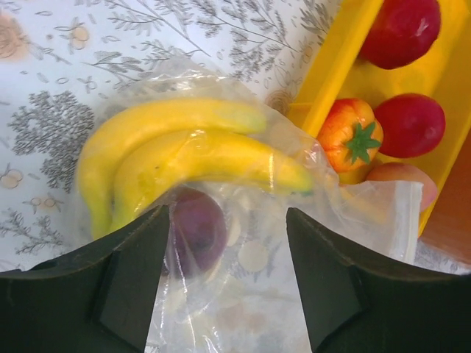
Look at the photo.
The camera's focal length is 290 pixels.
In which horizontal direction in the image must the tomato at <350, 134> be moved to line up with the gripper? Left.
Must the red fruit at <411, 118> go left or right to be in the horizontal centre of the picture? Left.
Does the straight-line distance between the gripper's fingertips and the peach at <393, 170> exceed 10 cm? Yes.
